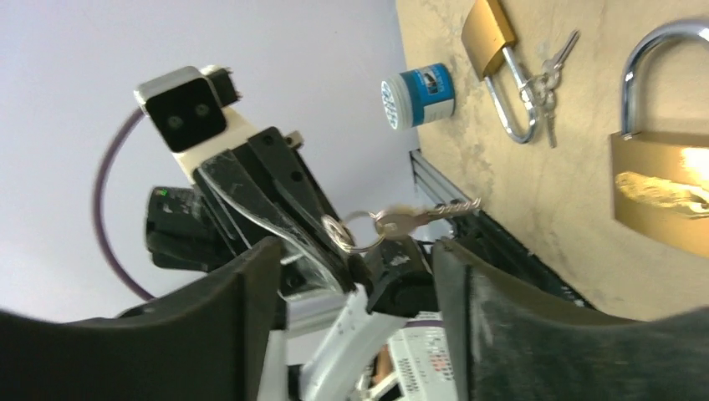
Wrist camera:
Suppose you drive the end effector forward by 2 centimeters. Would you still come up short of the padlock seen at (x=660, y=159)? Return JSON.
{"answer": true}
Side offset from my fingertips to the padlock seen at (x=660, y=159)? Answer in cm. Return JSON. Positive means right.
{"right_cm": 13.8}
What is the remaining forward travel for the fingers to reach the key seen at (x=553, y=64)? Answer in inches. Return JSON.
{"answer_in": 5.4}
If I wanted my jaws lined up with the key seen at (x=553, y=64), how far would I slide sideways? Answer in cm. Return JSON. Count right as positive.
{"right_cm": 12.7}
